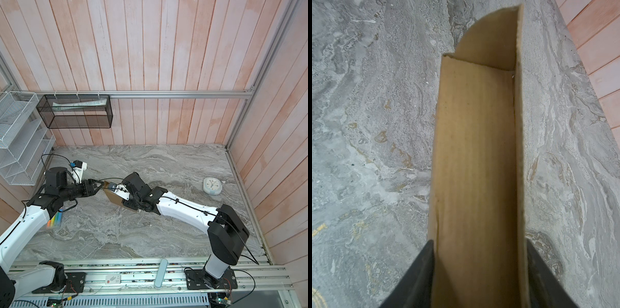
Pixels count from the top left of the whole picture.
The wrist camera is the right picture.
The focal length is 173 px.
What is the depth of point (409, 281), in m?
0.066
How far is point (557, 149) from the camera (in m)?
0.346
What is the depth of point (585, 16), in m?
0.421
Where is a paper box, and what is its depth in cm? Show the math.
Pixel: (477, 186)
Endpoints: (432, 158), (523, 156)
Size in the image = √((523 - 432)² + (158 - 156)²) = 91 px
Real size ≈ 4.9 cm
Distance from the camera = focal length · real size / size in the image = 173 · 4.9 / 91 = 9.3 cm
